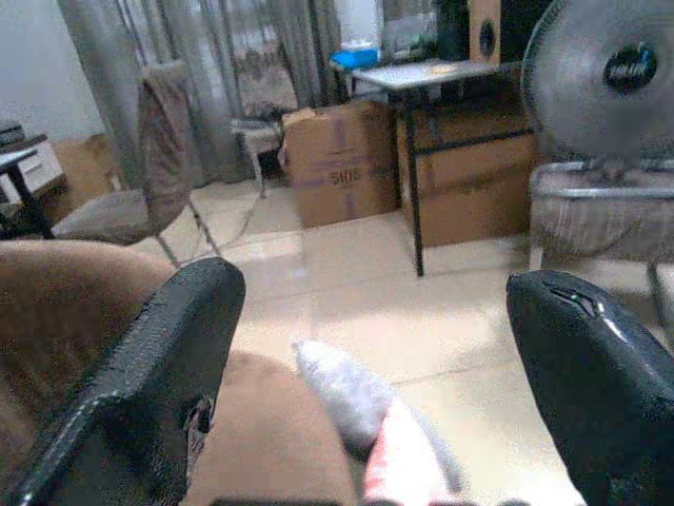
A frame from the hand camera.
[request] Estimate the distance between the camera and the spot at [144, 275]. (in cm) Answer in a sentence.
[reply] From where the picture was taken, the spot at [144, 275] is about 73.2 centimetres away.
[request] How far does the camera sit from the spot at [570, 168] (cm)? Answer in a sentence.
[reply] In this image, the depth of the spot at [570, 168] is roughly 125.3 centimetres.
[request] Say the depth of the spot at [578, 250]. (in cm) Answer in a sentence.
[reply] The picture puts the spot at [578, 250] at a depth of 104.7 centimetres.
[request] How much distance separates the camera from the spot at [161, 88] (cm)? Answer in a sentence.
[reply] The camera sees the spot at [161, 88] at a depth of 129.3 centimetres.
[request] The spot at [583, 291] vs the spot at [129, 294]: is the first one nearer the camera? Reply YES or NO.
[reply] YES
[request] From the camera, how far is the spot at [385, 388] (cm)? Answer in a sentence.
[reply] The spot at [385, 388] appears at a camera distance of 79.2 centimetres.
